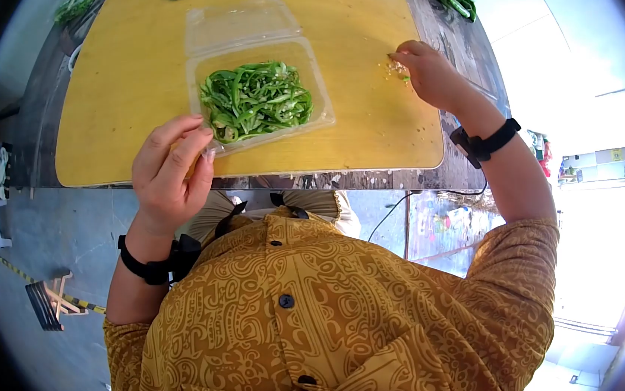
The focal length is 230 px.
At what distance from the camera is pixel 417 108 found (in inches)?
12.11

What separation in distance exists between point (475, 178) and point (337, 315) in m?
0.382

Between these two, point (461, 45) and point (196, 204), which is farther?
point (461, 45)

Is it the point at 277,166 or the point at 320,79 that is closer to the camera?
the point at 320,79

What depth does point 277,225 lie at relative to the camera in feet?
0.937

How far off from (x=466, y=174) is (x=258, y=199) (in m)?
0.806

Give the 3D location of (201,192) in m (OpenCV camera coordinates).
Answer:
(-0.104, -0.002, 0.197)

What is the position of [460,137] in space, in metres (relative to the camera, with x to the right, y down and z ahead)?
(0.221, -0.084, 0.280)

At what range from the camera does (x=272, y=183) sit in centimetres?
25.9

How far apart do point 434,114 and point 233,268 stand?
0.358 m

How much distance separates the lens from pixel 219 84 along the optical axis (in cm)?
20.9

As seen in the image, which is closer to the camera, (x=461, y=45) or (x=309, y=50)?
(x=309, y=50)

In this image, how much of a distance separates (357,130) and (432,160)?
0.452 ft

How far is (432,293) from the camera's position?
17.4 centimetres

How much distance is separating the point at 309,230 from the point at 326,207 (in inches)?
8.57

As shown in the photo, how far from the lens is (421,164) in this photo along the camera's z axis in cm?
30.7

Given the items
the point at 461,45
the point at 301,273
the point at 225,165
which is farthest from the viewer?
the point at 461,45

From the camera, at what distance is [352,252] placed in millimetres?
208

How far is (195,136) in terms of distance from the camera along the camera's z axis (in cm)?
16.6

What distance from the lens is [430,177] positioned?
327mm

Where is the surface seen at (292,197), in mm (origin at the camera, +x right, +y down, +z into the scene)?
(-47, 6, 530)

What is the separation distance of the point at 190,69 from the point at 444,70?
0.298 meters

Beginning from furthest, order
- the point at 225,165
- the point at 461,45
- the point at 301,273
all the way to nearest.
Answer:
the point at 461,45, the point at 225,165, the point at 301,273
